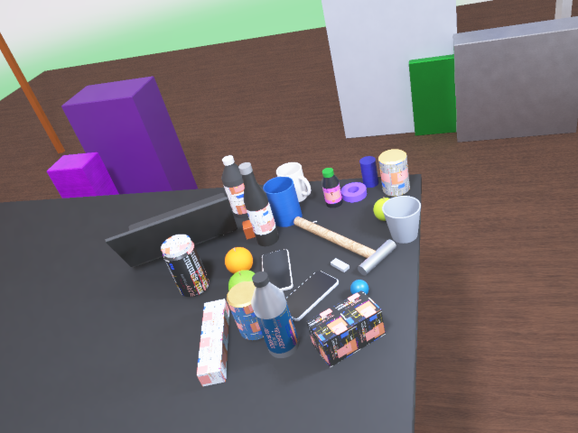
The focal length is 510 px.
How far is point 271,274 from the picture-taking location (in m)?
1.227

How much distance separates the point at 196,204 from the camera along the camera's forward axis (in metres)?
1.561

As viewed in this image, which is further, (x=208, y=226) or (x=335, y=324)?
(x=208, y=226)

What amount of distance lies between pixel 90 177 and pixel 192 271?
1310 millimetres

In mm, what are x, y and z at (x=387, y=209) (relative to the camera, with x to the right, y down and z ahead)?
(240, -16, 1231)

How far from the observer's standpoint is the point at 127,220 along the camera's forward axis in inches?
62.91

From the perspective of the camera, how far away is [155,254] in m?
1.374

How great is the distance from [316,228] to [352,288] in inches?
9.99

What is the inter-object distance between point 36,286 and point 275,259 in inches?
27.02

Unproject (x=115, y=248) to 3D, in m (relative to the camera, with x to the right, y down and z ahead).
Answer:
(-0.426, 0.079, 1.258)

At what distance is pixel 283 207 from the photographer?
1.347 m

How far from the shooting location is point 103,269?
4.647 feet

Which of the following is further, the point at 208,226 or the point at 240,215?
the point at 240,215

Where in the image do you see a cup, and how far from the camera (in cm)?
(405, 225), 117.7 cm

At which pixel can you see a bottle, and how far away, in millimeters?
(258, 208), 1264 millimeters

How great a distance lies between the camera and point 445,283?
82.87 inches

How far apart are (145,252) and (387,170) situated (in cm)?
66.9

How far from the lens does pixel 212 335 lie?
42.15 inches

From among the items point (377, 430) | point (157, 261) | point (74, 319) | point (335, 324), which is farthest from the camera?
point (157, 261)

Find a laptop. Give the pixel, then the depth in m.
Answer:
(188, 223), 1.283 m
